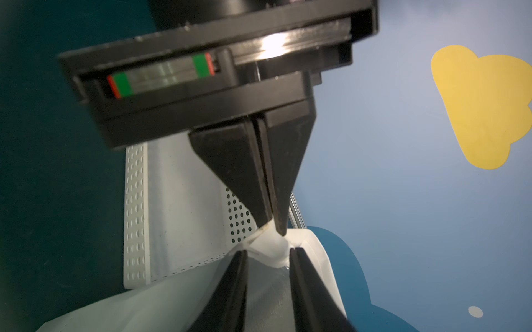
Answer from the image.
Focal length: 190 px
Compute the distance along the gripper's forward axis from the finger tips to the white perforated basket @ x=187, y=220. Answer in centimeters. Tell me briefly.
21.1 centimetres.
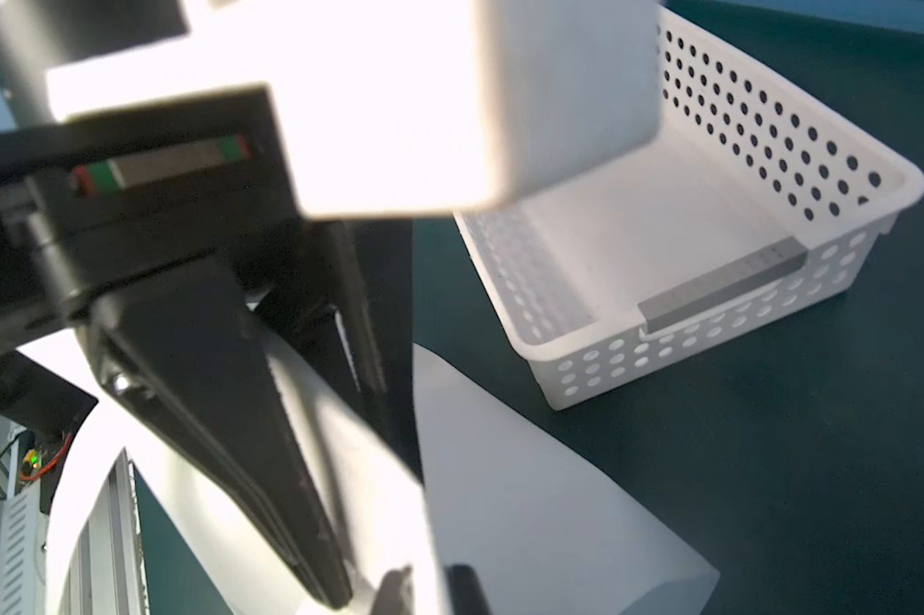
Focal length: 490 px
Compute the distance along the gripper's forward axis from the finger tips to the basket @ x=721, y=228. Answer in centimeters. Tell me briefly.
29.0 centimetres.
